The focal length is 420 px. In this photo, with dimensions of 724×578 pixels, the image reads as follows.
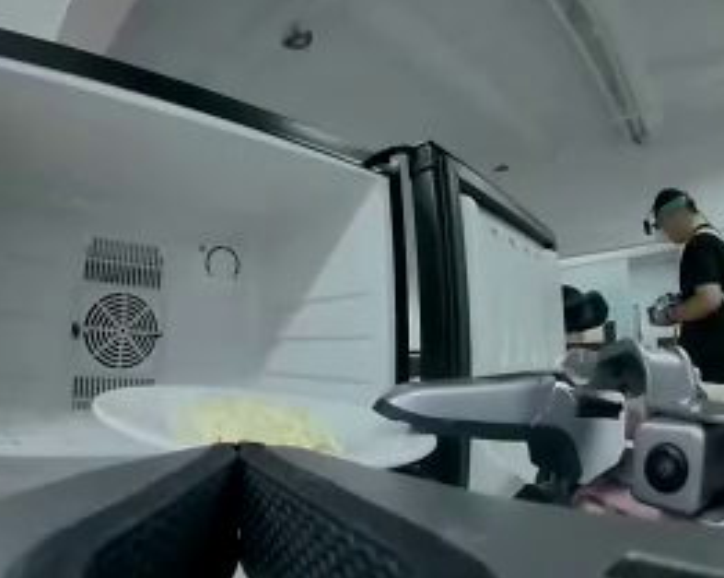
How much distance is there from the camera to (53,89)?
0.625 feet

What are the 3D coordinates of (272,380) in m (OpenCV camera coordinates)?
(-0.101, 0.108, 0.477)

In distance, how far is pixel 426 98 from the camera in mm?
3720

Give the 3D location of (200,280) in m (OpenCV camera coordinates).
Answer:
(-0.185, -0.008, 0.458)

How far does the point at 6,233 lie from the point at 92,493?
380mm

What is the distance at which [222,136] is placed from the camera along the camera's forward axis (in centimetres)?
28.2

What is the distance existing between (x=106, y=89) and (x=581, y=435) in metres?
0.318

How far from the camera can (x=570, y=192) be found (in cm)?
586.1

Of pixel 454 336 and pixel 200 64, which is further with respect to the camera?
pixel 200 64

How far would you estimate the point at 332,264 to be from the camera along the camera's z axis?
0.422 metres

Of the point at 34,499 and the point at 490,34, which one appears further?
the point at 490,34

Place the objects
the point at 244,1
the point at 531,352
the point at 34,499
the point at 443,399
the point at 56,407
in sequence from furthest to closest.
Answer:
the point at 244,1, the point at 531,352, the point at 56,407, the point at 443,399, the point at 34,499

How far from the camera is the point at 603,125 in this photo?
14.748ft

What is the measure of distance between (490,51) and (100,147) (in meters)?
3.723

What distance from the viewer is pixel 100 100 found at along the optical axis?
0.699 feet

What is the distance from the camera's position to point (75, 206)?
353mm

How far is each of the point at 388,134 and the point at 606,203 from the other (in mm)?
3928
